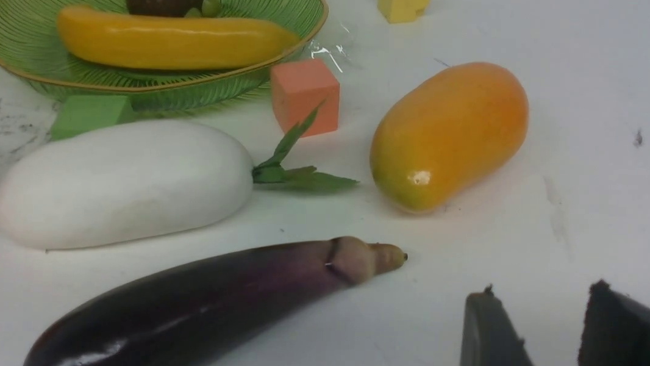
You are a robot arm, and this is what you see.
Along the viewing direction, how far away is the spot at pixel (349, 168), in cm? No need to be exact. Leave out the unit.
33
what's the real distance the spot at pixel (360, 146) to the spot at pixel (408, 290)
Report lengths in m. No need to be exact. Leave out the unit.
0.12
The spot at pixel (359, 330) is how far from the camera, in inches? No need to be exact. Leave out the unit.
10
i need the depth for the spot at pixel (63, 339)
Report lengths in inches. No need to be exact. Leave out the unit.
8
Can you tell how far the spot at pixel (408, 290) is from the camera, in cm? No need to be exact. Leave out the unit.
27
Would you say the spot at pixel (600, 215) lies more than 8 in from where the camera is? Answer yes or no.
yes
